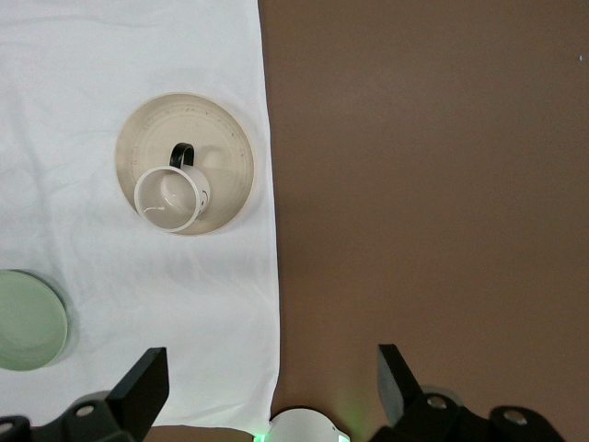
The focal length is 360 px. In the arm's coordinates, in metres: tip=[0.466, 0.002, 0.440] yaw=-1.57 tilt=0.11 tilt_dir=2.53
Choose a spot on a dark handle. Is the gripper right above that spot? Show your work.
Dark handle: at (182, 151)
Going straight down, the gripper lands at: (304, 204)
Offset right in the image ≈ -0.174 m
Offset up in the image ≈ 0.090 m
Image right, in the arm's axes = (cos(yaw), sin(yaw)) = (cos(-1.57), sin(-1.57)) = (0.001, -1.000)
Image up, in the arm's axes = (-sin(yaw), cos(yaw)) = (1.000, 0.001)
Move = offset right · image right + offset up · image up = -0.174 · (0.001, -1.000) + 0.090 · (1.000, 0.001) = (0.090, 0.174) m
Target = tip + move = (0.466, 0.002) + (0.090, 0.174) = (0.556, 0.176) m
Length of the move = √(0.090² + 0.174²) = 0.196 m
Lined up (within 0.02 m)? 0.196 ≥ 0.02, so no
